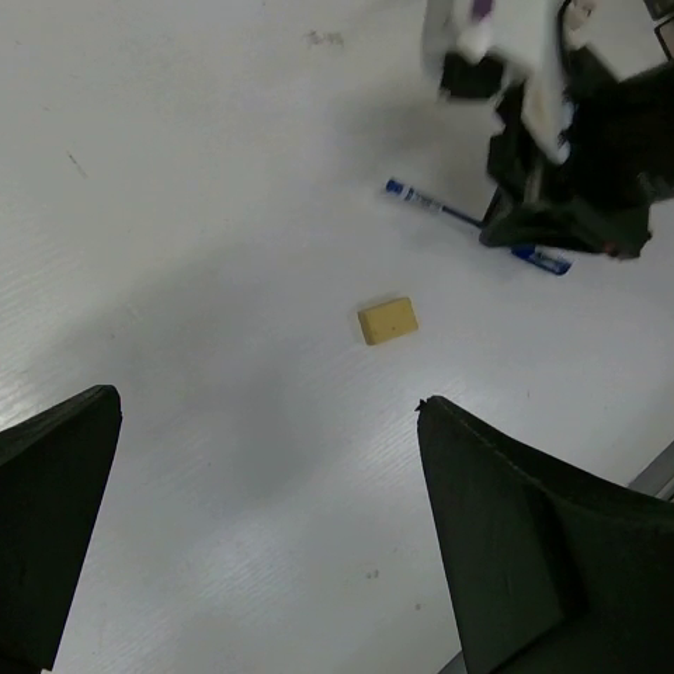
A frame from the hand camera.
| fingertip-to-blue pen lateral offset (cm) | 7.3 to the right |
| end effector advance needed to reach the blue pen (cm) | 21.9 |
